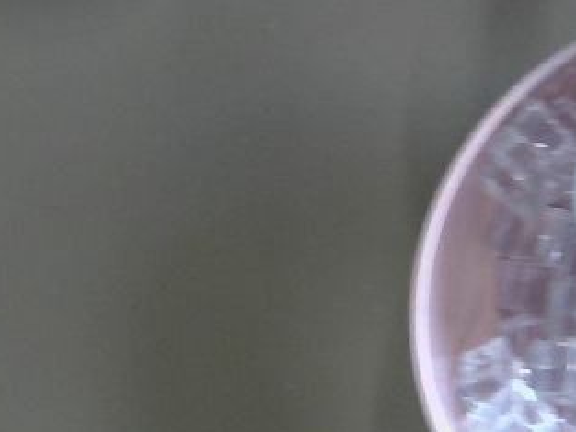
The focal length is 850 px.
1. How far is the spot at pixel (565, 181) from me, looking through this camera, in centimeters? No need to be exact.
31 centimeters
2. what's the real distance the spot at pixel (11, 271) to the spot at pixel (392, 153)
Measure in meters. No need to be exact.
0.17 meters
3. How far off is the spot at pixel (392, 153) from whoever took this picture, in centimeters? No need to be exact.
37 centimeters
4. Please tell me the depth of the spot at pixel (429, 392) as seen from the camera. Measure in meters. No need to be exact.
0.27 meters
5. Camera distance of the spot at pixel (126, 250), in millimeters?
375 millimeters
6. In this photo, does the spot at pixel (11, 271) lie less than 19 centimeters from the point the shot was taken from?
no
